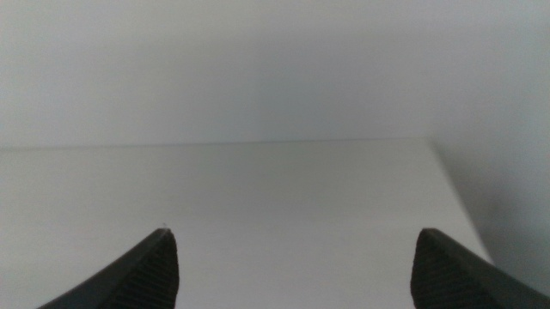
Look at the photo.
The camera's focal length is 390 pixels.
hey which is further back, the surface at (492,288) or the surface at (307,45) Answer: The surface at (307,45)
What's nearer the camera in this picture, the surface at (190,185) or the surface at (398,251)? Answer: The surface at (398,251)
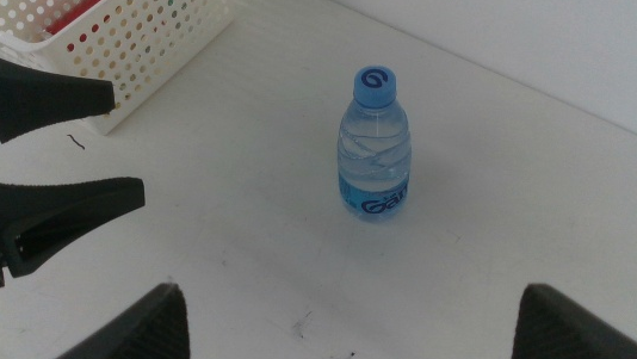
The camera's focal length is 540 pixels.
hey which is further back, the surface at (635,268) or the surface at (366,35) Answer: The surface at (366,35)
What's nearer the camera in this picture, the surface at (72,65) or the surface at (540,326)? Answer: The surface at (540,326)
